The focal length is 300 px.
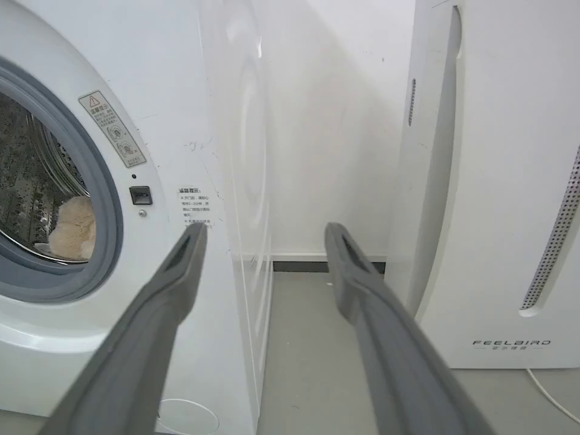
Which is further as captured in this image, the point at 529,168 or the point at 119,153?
the point at 529,168

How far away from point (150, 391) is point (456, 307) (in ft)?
1.972

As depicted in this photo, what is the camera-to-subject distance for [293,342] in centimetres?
73.2

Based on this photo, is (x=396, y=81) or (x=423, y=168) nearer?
(x=423, y=168)

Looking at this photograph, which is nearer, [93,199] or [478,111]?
[93,199]

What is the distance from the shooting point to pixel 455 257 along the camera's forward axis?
0.500 m

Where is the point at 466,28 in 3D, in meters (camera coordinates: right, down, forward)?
(0.211, -0.228, 0.369)

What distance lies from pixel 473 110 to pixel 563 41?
116 mm

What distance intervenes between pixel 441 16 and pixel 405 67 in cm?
30.2

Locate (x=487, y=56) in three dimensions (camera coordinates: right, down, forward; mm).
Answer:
(240, -196, 376)

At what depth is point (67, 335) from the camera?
1.396ft

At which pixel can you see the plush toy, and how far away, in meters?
(73, 235), 0.492 meters

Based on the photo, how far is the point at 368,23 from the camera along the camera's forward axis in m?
0.657

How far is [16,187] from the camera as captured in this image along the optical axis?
0.512 m

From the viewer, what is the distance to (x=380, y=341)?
0.235 feet

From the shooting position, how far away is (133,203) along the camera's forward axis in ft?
1.046

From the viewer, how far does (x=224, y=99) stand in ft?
0.948

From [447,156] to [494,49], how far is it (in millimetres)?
146
